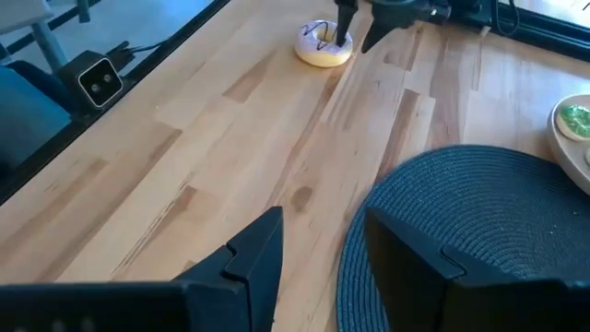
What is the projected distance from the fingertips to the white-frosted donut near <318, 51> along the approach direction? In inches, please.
13.5 in
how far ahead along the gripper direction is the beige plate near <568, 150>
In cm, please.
25.3 cm
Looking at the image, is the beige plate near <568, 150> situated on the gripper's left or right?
right
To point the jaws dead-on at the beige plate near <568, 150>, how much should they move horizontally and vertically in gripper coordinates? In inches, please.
right 12.5 in / down 2.1 in
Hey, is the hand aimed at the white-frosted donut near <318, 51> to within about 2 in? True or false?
false
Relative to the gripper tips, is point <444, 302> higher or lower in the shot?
lower
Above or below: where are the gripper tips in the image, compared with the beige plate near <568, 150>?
below
